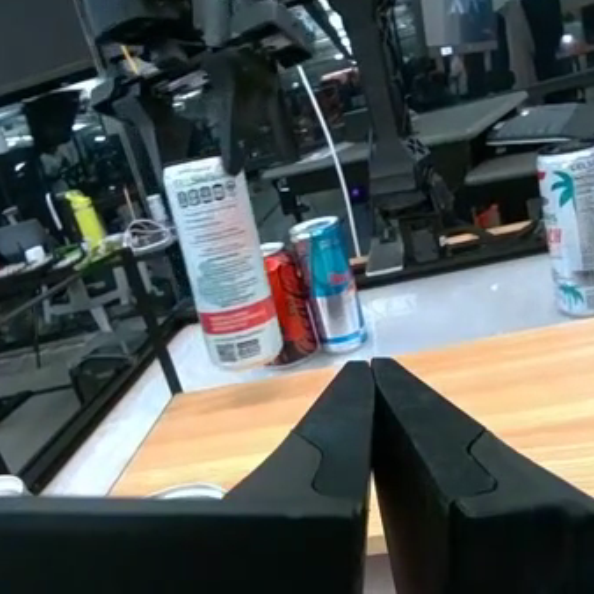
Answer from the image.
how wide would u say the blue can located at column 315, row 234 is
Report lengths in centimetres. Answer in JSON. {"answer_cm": 4.5}
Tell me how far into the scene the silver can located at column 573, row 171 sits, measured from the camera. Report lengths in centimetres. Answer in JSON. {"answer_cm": 48.5}
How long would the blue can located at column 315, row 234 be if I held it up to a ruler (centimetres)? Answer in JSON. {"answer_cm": 13.7}
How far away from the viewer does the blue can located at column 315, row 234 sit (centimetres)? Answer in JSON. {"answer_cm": 54.8}
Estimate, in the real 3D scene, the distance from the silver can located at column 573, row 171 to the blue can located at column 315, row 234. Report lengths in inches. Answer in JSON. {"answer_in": 9.2}
